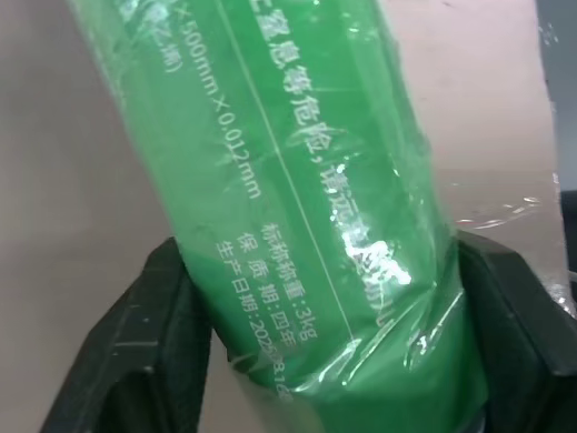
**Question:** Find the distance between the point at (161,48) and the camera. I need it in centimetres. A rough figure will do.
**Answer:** Depth: 6 cm.

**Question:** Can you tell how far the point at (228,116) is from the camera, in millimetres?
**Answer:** Depth: 61 mm.

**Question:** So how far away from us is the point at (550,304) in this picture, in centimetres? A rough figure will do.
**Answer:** Approximately 7 cm.

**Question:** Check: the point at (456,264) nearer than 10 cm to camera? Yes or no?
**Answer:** Yes

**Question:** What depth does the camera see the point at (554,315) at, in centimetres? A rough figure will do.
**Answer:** Its depth is about 7 cm.

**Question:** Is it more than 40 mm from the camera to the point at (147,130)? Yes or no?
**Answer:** Yes

